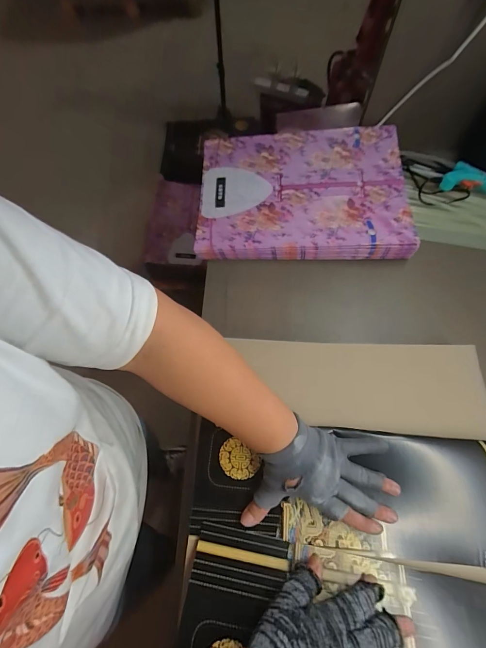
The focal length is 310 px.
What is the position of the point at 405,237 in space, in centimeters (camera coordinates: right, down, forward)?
(27.8, -14.7, 53.3)

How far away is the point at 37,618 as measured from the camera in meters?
0.23

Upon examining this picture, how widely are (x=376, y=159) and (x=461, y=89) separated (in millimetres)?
165

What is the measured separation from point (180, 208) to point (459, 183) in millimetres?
1001

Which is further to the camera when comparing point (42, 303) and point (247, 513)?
point (247, 513)

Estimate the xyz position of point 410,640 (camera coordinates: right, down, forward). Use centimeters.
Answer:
(16.9, 32.0, 31.6)

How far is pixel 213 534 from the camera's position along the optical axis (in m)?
0.38

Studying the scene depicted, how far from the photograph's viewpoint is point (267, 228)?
1.900 feet

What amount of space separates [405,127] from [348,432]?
0.61m

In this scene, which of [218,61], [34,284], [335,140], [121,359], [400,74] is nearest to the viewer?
[34,284]

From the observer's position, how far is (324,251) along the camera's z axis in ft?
1.84

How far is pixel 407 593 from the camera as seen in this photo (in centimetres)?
34.2

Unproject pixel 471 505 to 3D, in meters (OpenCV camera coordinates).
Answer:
(0.272, 0.216, 0.371)

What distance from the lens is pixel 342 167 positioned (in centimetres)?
61.8

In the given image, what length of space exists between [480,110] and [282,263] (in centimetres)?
45.9

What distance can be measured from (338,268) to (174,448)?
0.88m

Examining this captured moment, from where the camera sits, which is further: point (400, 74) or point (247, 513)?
point (400, 74)

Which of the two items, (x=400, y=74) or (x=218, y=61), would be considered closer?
(x=400, y=74)

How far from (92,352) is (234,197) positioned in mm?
483

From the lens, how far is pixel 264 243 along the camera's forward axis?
1.845ft

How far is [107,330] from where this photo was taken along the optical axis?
0.24 m

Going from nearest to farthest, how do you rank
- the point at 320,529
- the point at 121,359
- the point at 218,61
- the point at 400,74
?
the point at 121,359, the point at 320,529, the point at 400,74, the point at 218,61

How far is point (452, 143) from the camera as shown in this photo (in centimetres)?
64.4
